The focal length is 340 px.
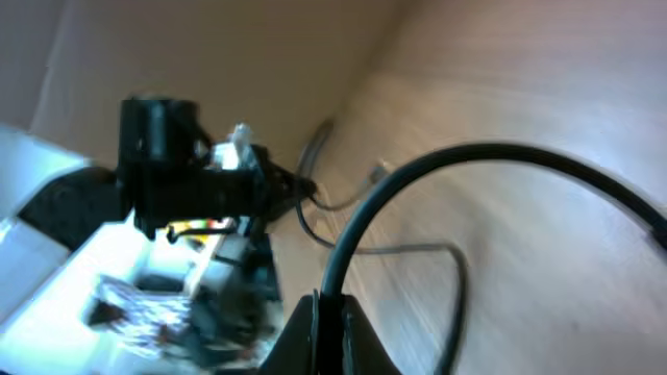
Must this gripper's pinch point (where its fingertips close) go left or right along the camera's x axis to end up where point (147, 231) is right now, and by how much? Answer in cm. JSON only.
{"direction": "left", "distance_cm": 17.5}

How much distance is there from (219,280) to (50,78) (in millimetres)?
2038

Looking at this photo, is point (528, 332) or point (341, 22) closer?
point (528, 332)

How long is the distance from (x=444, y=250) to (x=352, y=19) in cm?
57.8

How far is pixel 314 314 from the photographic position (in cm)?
7.8

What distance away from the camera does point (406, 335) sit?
40.4 centimetres

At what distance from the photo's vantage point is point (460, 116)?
47.0cm

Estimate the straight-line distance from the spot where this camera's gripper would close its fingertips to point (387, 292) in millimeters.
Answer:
390

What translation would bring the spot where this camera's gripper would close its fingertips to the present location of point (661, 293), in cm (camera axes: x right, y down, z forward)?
(22.7, 3.8, 13.6)

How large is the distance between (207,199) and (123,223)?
3.03 inches

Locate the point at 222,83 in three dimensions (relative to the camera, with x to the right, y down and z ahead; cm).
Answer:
(-24.4, -23.3, 76.5)

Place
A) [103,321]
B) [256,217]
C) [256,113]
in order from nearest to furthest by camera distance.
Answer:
[256,217]
[256,113]
[103,321]

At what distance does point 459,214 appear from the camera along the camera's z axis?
0.407m

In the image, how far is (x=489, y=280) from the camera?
0.340 metres

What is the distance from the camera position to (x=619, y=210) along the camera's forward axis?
0.876ft

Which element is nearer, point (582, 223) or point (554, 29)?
point (582, 223)

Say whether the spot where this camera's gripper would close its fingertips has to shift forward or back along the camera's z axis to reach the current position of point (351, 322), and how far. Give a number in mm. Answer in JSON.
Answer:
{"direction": "back", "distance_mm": 21}

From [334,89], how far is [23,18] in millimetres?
632

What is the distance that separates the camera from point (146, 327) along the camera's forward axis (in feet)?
7.611

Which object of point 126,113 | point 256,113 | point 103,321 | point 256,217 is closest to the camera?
point 126,113

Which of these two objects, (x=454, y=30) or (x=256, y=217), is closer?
(x=256, y=217)

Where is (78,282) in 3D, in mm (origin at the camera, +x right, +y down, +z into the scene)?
(-1759, 675, 2339)

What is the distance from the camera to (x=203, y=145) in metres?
0.360

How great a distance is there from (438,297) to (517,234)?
113 mm

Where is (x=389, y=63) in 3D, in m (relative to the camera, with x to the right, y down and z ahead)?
(0.127, -0.265, 0.723)

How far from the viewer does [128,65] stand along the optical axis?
0.719 m

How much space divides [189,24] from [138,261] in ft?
7.307
